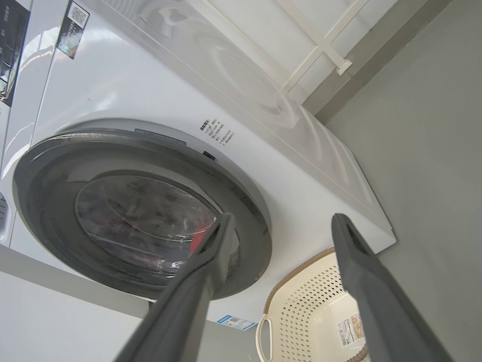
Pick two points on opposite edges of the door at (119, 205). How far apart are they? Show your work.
Physical span ≈ 44.7 cm
Opposite edges: (13, 174), (271, 251)
Span in the image = sqrt((271 - 13)^2 + (251 - 174)^2) = 269 px
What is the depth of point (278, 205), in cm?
48.6
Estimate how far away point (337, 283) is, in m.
0.614
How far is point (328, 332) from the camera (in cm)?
62.9
